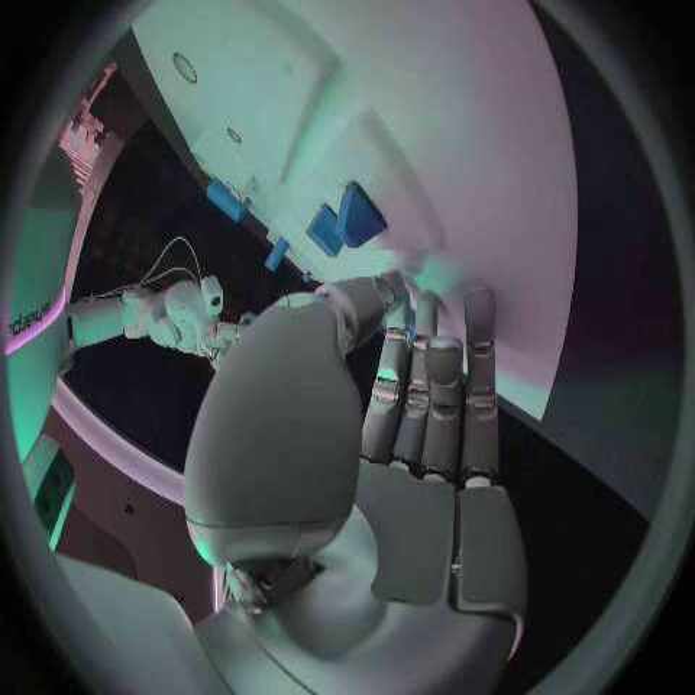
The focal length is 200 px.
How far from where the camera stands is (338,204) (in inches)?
3.85

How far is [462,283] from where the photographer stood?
0.09 meters

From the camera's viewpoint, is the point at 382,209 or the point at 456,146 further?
the point at 382,209

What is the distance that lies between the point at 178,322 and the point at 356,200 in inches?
14.36

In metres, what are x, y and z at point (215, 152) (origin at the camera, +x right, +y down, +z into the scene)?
(-0.124, -0.143, 0.120)

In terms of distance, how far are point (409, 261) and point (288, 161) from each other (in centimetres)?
8.6

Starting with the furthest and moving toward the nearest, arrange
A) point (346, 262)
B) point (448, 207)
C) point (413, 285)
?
point (346, 262) > point (413, 285) > point (448, 207)

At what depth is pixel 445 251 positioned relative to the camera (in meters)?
0.08

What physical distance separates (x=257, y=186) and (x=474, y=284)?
20.6 centimetres

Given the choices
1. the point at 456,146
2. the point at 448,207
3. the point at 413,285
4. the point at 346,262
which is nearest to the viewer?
the point at 456,146

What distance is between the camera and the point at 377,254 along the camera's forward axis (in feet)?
0.44

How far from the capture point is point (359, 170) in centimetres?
6.7

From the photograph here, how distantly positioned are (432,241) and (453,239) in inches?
0.41

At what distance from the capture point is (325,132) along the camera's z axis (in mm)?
64

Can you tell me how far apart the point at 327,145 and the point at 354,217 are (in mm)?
30

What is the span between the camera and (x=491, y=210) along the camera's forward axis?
4.9 centimetres

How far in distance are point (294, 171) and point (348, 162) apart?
0.06m

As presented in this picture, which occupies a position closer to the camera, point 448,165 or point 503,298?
point 448,165

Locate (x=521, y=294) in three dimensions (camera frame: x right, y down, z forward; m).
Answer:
(0.075, -0.018, 0.063)

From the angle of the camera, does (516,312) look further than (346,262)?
No

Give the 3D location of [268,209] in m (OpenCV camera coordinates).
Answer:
(-0.099, -0.134, 0.204)

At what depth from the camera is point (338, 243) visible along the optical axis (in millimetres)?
114

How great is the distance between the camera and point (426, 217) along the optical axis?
0.07 meters
